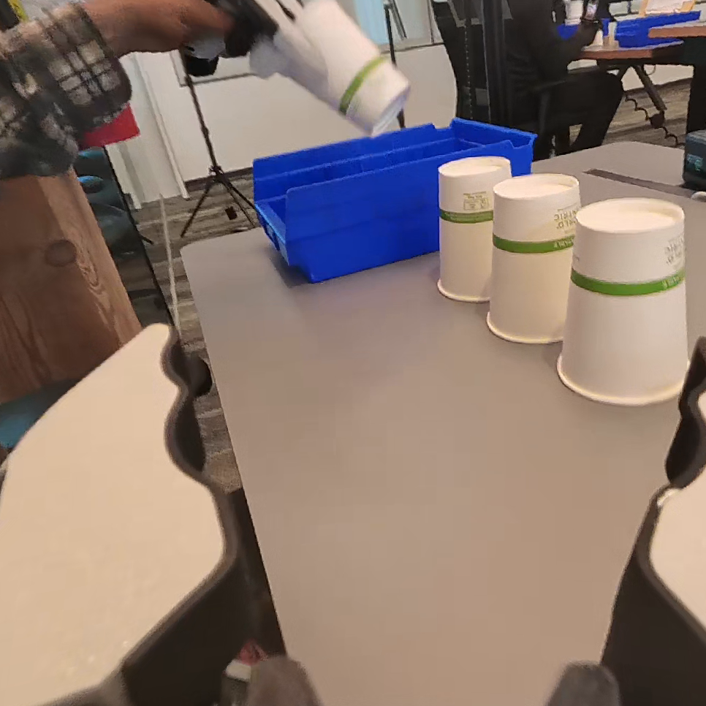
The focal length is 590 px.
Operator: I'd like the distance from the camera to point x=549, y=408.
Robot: 368 millimetres.
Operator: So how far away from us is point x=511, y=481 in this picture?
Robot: 318 millimetres.
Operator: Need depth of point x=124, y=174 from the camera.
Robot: 4741 millimetres.
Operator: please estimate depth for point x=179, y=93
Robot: 4656 millimetres.
